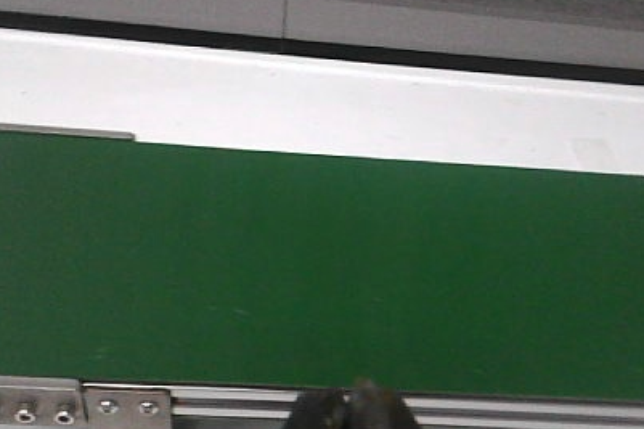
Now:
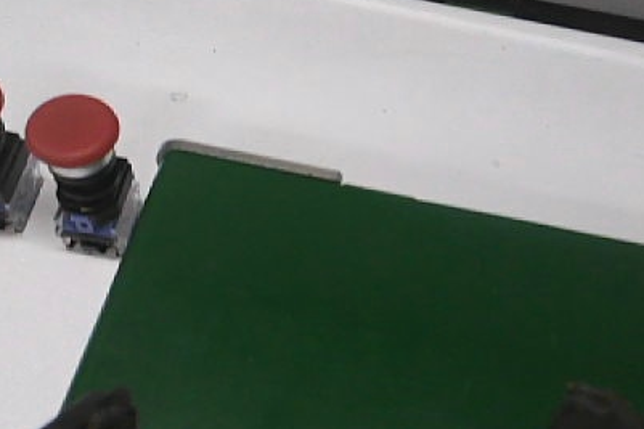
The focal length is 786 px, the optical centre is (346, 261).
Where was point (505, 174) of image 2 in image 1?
hidden
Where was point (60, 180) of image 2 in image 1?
out of view
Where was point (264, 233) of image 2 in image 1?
[73, 178]
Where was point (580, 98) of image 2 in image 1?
[337, 102]
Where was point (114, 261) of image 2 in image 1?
out of view
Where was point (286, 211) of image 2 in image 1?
[91, 161]
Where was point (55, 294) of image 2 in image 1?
out of view
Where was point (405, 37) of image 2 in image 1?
[190, 72]
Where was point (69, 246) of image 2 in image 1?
out of view
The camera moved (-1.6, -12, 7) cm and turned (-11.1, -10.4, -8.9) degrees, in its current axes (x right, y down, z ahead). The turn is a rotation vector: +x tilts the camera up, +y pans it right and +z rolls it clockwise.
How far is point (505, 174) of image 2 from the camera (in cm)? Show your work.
In image 1: hidden, so can't triangulate
Estimated depth ≈ 42.9 cm
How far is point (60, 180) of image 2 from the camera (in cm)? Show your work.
In image 1: out of view, so can't triangulate
Estimated depth ≈ 34.6 cm
